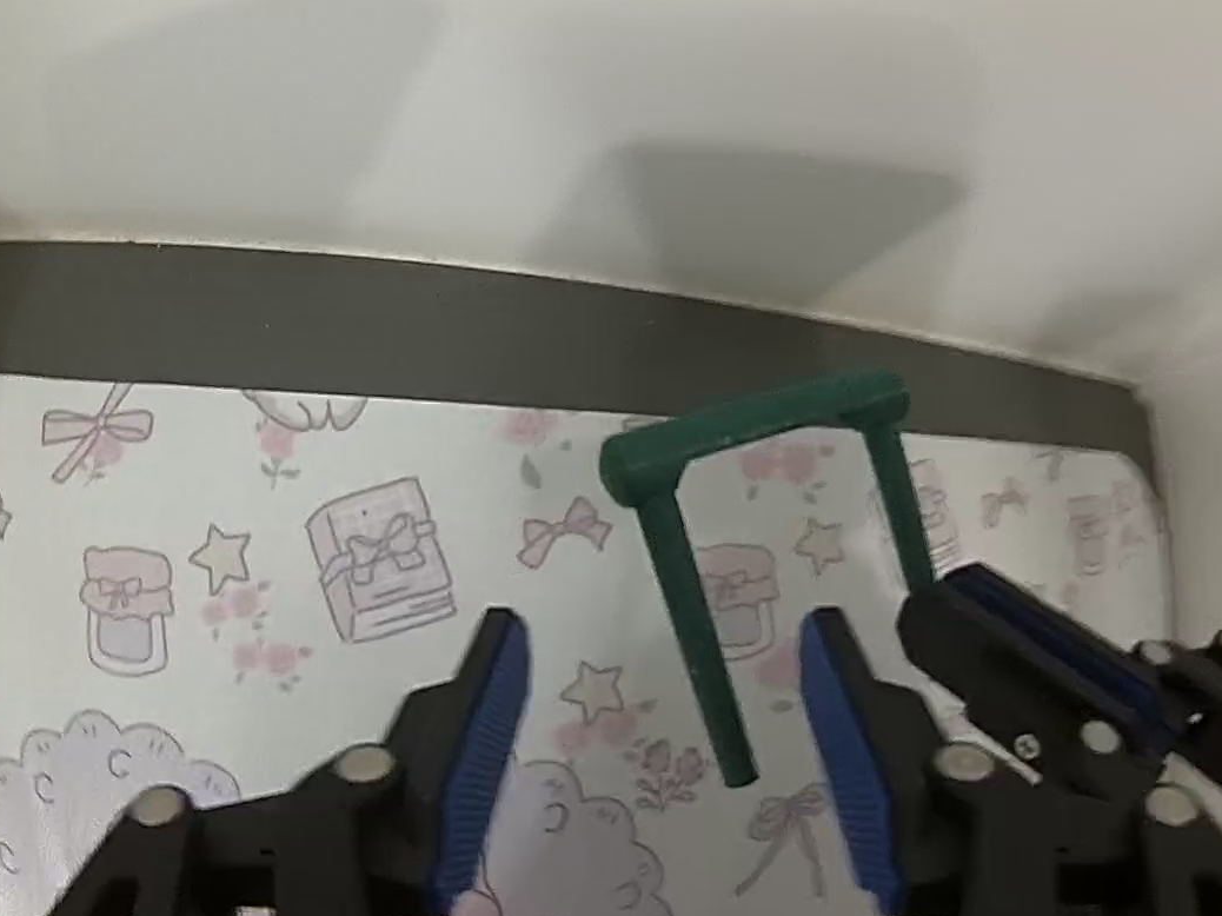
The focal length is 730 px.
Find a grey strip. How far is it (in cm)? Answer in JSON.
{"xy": [206, 316], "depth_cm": 18.0}
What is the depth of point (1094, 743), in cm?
10.6
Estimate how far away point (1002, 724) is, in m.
0.12
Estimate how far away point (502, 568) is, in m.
0.20
